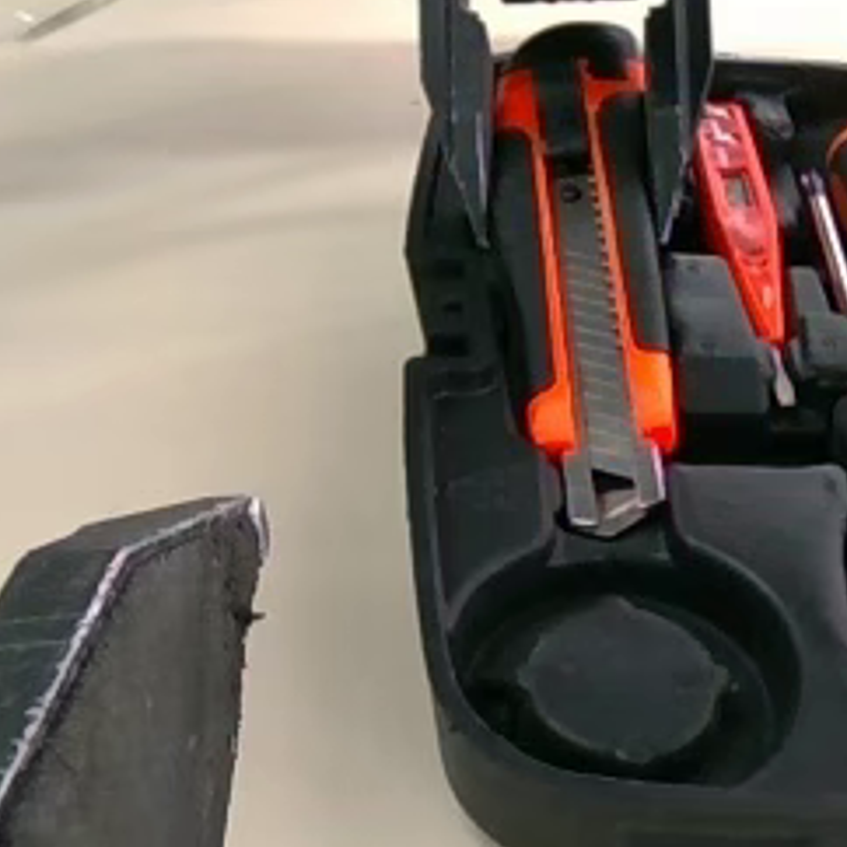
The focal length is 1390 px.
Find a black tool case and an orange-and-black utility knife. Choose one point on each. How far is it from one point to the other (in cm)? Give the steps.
Black tool case: at (652, 694), depth ≈ 23.8 cm
Orange-and-black utility knife: at (572, 229), depth ≈ 30.6 cm
Offset across the image ≈ 9.4 cm
Depth offset = 30.6 - 23.8 = 6.8 cm
Distance = sqrt(offset across the image^2 + depth offset^2) = sqrt(9.4^2 + 6.8^2) = 11.6 cm
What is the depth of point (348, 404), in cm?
31.4
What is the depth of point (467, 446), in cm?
26.5
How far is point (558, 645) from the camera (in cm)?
24.5
